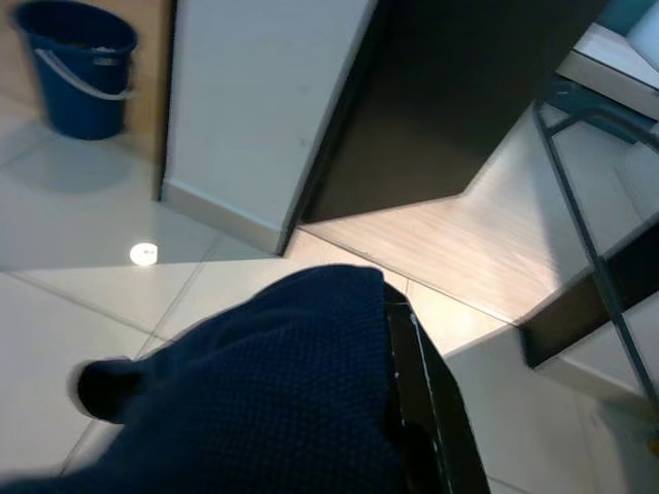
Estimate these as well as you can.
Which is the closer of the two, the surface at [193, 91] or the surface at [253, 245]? The surface at [193, 91], by the look of it.
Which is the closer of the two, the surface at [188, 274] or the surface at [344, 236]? The surface at [188, 274], by the look of it.
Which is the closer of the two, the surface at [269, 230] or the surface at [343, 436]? The surface at [343, 436], by the look of it.
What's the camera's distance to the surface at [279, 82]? I'd estimate 860 mm.
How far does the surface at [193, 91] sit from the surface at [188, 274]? approx 432 mm
